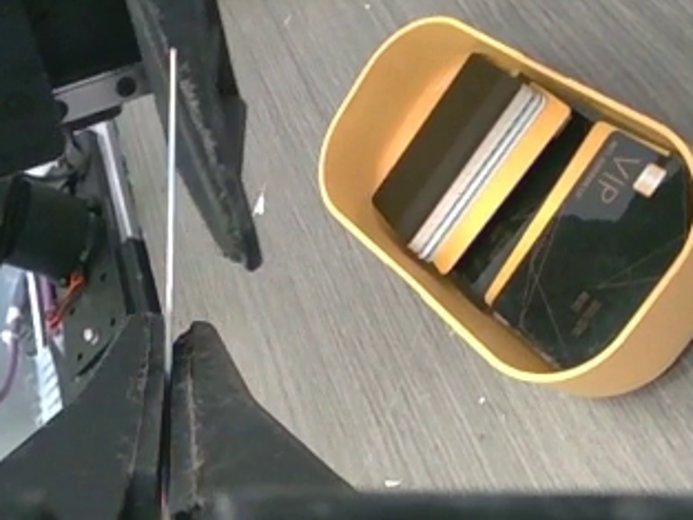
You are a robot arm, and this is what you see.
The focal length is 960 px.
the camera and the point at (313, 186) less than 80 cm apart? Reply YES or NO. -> YES.
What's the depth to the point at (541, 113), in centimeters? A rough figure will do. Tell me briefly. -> Along the camera's viewing axis, the point at (541, 113) is 41 cm out.
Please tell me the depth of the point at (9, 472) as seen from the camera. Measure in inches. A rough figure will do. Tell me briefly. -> Looking through the camera, the point at (9, 472) is about 3 in away.
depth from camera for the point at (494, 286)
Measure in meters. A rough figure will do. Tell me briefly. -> Relative to the camera, the point at (494, 286) sits at a depth of 0.41 m.
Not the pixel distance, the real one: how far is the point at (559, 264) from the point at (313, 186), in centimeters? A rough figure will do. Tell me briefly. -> The 3D distance between the point at (559, 264) and the point at (313, 186) comes to 17 cm.
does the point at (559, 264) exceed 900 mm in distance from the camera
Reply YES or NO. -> NO.
